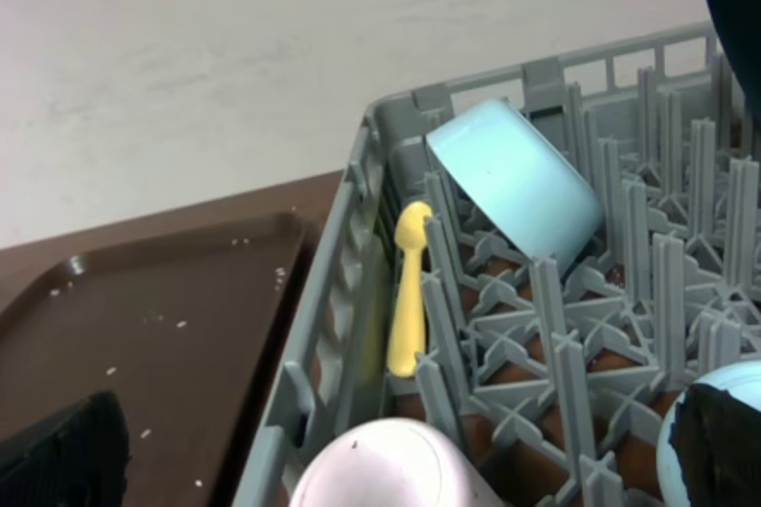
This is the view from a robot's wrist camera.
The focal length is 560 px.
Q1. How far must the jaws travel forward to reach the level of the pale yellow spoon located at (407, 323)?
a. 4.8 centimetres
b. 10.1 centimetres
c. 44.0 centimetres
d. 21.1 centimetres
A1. d. 21.1 centimetres

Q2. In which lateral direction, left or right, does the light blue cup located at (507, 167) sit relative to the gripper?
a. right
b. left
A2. a. right

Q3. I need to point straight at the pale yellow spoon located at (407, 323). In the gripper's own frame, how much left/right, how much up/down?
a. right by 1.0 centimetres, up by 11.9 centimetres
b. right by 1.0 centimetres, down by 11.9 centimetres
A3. b. right by 1.0 centimetres, down by 11.9 centimetres

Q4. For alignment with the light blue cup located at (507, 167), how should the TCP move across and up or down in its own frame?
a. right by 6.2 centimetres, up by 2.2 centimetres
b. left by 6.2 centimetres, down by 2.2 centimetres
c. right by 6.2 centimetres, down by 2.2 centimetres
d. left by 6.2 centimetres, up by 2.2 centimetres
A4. c. right by 6.2 centimetres, down by 2.2 centimetres

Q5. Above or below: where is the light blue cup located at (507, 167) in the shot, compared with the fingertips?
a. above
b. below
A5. a. above

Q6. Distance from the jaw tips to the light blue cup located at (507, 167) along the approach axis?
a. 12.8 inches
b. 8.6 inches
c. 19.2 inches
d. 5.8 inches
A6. b. 8.6 inches

